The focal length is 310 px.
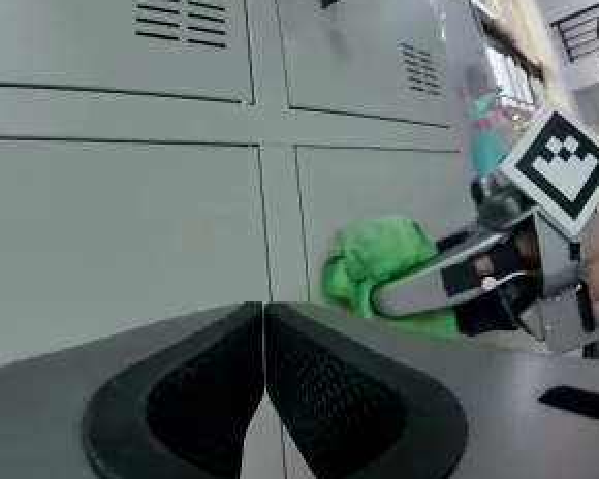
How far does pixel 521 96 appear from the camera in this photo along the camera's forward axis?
9.870ft

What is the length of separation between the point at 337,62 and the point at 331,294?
0.665ft

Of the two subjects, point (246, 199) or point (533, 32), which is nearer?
point (246, 199)

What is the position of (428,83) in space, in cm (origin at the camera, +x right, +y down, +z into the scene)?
(16.8, -18.6, 35.0)

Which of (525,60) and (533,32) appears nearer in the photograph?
(525,60)

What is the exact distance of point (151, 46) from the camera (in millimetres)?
160

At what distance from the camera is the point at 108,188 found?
0.506ft

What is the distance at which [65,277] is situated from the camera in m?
0.144

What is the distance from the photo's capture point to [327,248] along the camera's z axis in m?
0.250

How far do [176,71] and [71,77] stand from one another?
2.66 inches

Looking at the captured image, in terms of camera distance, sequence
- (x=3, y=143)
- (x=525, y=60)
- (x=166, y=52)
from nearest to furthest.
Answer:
(x=3, y=143) < (x=166, y=52) < (x=525, y=60)

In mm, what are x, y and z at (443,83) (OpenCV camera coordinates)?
(200, -198, 372)

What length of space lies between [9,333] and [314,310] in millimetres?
156

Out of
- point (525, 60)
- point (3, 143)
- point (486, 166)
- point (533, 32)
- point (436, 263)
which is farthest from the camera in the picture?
point (533, 32)

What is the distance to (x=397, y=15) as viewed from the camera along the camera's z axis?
1.055ft

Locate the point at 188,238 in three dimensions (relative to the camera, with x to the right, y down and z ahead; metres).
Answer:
(-0.066, 0.001, 0.184)

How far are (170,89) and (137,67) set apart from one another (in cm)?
2.6

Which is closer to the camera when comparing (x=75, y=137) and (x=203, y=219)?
(x=75, y=137)

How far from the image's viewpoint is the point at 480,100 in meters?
0.491

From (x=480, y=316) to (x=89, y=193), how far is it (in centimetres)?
29.6

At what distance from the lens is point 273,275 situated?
221 millimetres

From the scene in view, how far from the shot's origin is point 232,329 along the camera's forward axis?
0.321 ft

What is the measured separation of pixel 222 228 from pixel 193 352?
124 mm
